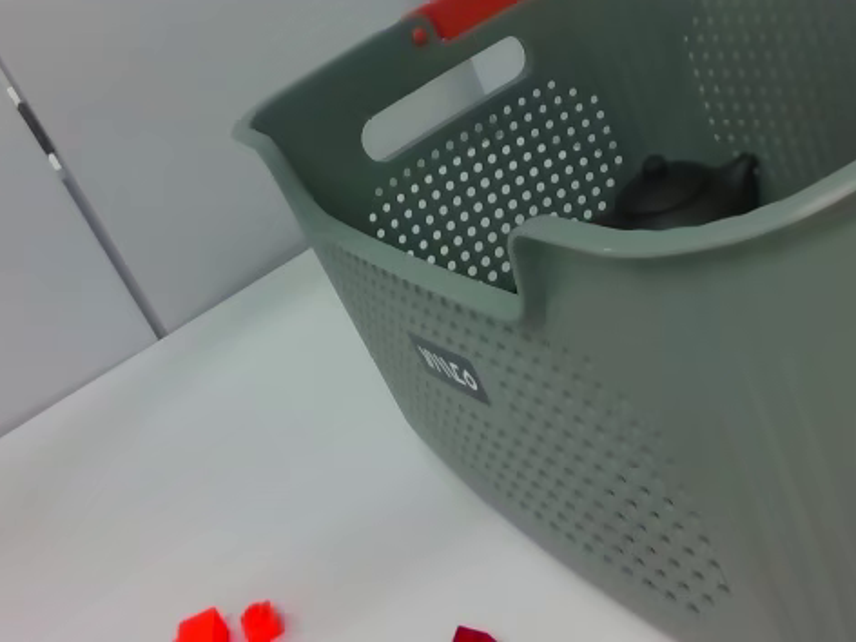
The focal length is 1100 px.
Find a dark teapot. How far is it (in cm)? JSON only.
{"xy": [671, 193], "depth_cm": 60.0}
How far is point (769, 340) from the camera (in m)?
0.267
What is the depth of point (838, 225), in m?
0.254
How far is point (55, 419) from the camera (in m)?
0.803
